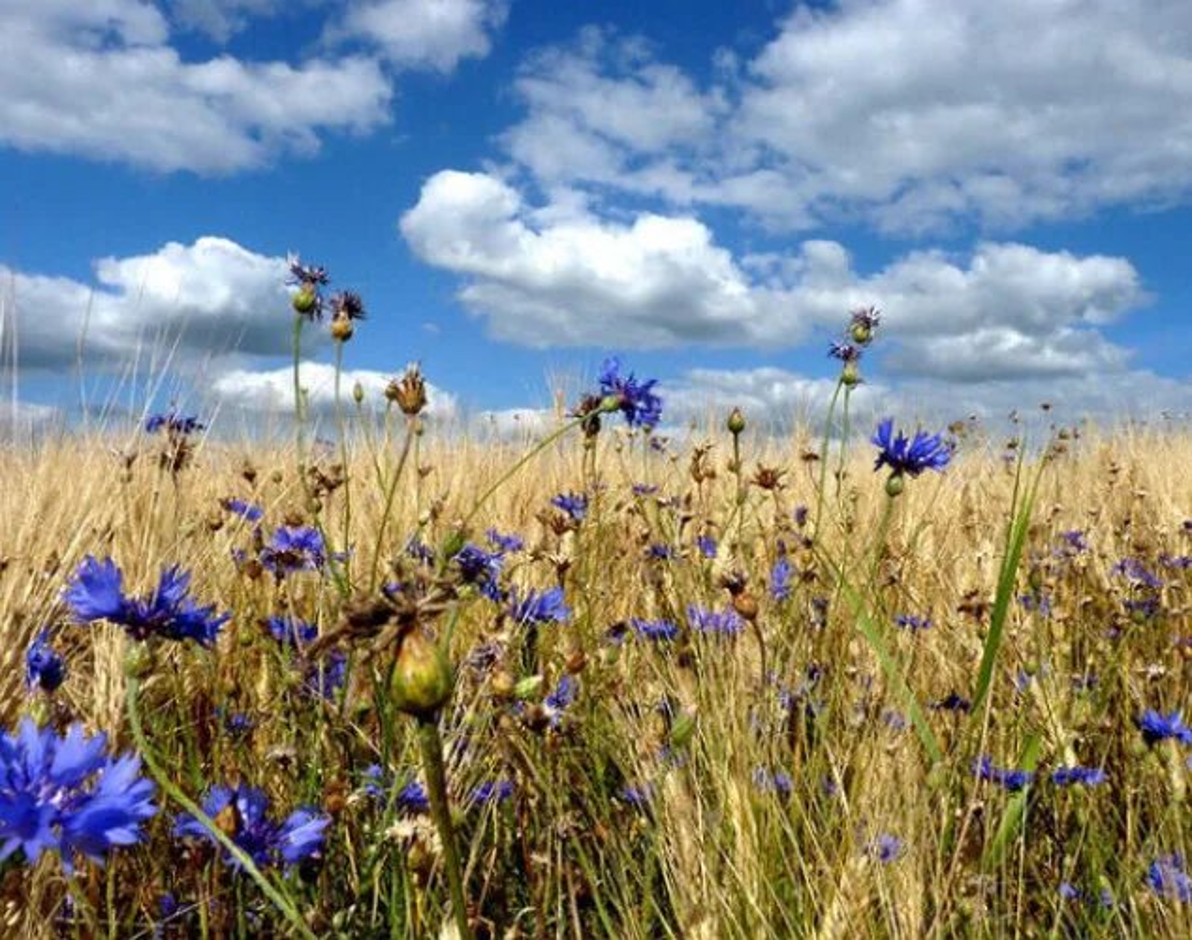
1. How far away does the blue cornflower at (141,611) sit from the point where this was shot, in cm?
40.0cm
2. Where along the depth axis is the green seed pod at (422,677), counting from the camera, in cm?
29.5cm
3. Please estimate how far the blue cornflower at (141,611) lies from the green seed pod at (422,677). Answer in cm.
13.1cm
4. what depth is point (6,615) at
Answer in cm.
47.0cm
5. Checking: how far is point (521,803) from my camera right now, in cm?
50.5cm
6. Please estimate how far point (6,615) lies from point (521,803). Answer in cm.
15.8cm
